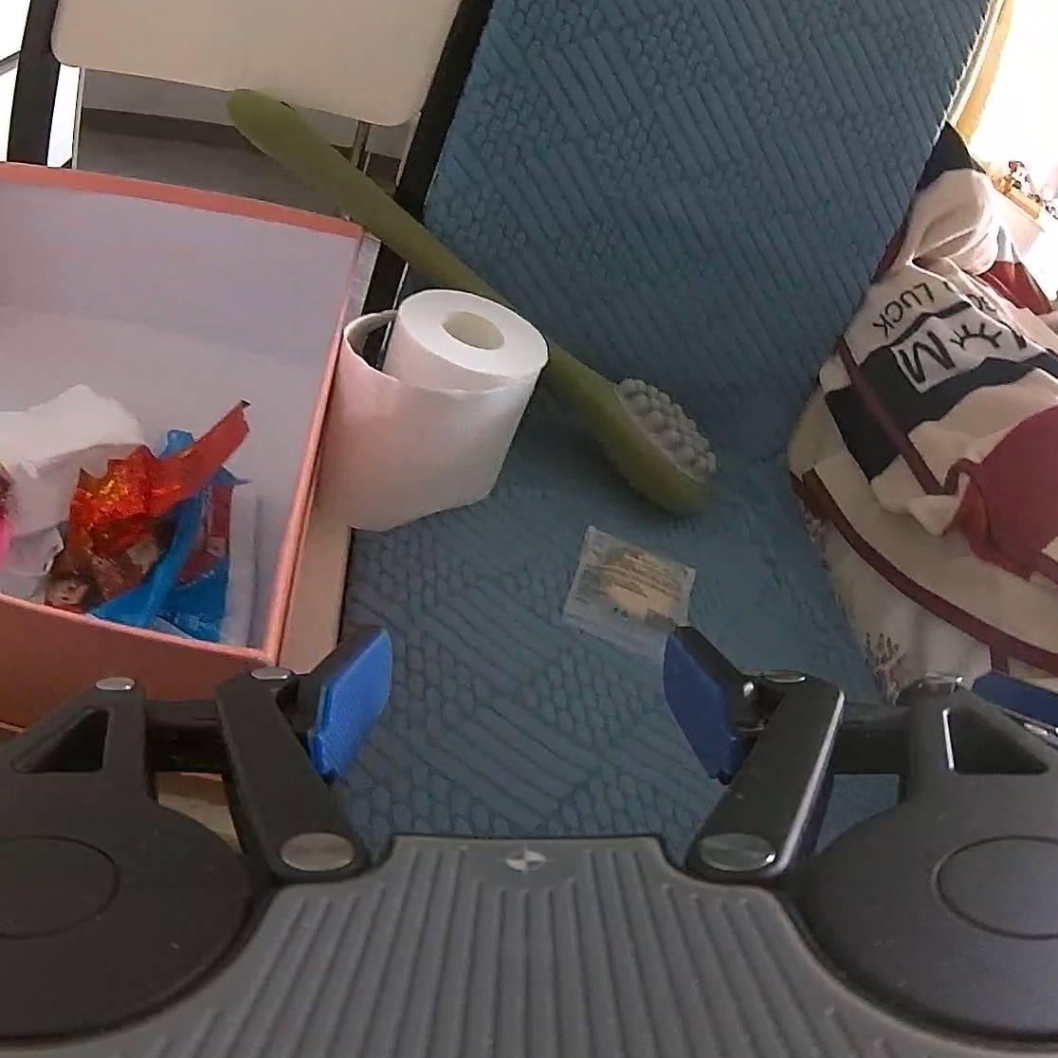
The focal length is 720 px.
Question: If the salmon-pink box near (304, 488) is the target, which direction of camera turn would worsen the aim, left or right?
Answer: right

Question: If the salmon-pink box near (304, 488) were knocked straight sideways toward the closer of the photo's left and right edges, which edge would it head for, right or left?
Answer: left

